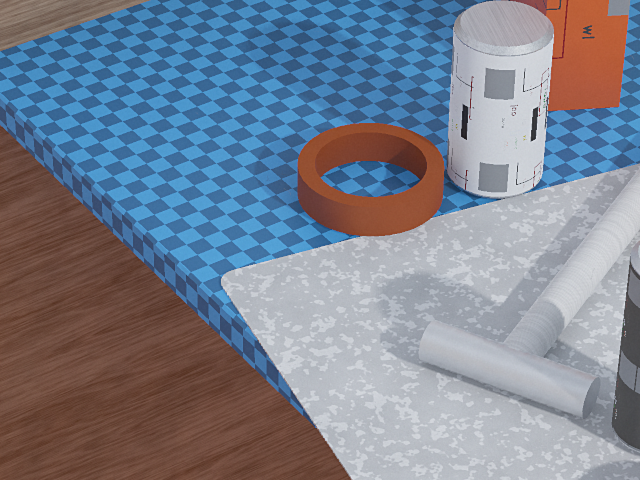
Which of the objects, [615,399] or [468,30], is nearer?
[615,399]

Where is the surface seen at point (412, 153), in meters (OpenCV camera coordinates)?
(0.063, -0.059, 1.645)

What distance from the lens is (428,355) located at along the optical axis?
1476mm

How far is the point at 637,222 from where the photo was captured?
5.190 ft

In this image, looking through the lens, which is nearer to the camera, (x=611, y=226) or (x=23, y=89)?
(x=611, y=226)

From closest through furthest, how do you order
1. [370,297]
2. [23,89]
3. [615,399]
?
[615,399] < [370,297] < [23,89]

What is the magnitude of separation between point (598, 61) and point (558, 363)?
32.1 cm

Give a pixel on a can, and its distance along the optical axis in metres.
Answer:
(499, 98), 1.578 metres

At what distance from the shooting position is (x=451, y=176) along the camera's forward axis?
1.639 m

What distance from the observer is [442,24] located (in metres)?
1.813

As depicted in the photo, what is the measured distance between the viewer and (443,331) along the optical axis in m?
1.475

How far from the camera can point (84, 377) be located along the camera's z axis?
2005 mm

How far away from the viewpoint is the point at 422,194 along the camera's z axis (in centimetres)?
159.4

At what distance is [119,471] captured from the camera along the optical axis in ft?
6.859

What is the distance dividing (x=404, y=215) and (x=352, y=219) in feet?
0.114

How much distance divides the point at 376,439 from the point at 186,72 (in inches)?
16.66

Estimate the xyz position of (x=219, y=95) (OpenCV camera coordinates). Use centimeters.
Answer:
(-7.2, -10.4, 173.2)

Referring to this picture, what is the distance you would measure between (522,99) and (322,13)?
11.31 inches
